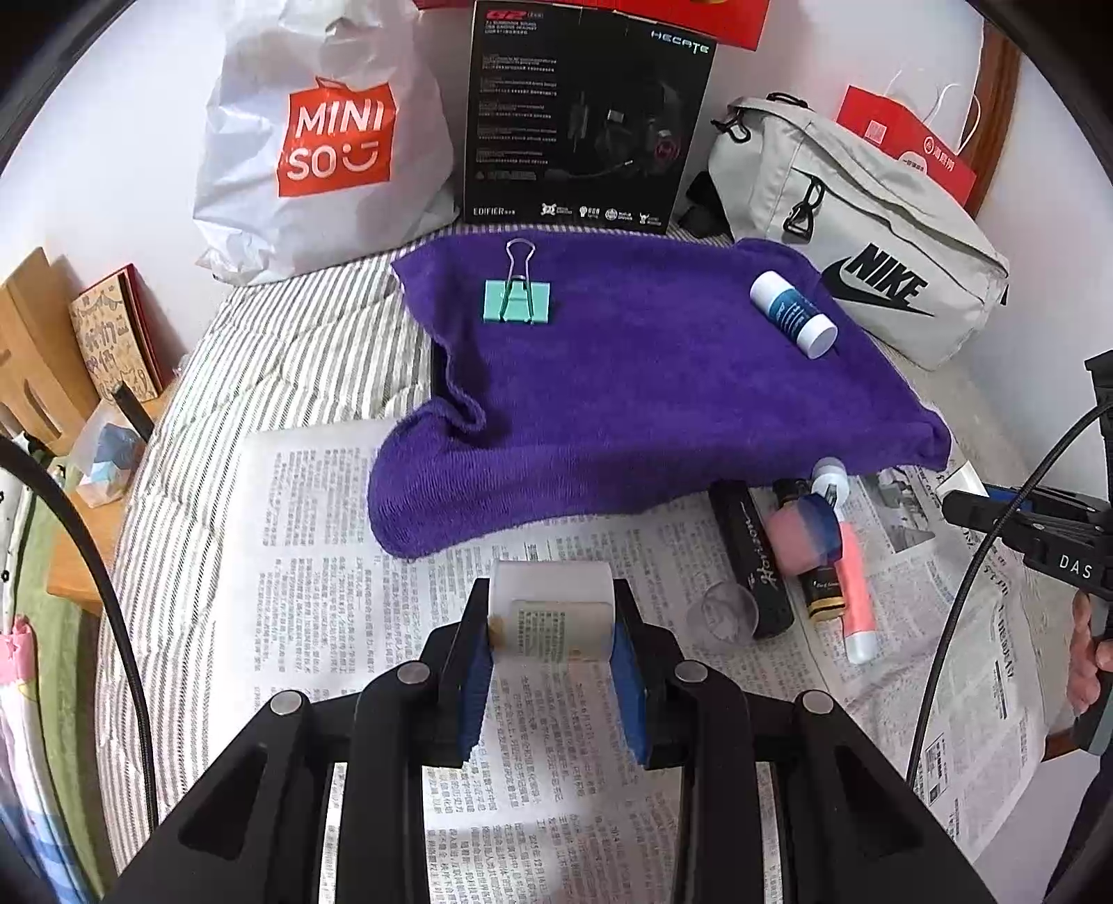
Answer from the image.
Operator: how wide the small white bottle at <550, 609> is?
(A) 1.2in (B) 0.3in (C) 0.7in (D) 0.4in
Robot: A
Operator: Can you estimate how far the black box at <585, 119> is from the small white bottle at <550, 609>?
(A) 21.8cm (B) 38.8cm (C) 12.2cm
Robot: B
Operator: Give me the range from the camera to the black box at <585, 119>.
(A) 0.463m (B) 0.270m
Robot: B
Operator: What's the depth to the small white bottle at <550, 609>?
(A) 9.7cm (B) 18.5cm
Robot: A
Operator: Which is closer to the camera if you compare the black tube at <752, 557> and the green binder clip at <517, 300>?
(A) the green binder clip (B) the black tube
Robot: B
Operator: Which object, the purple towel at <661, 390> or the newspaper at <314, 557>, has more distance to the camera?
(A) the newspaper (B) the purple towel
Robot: B
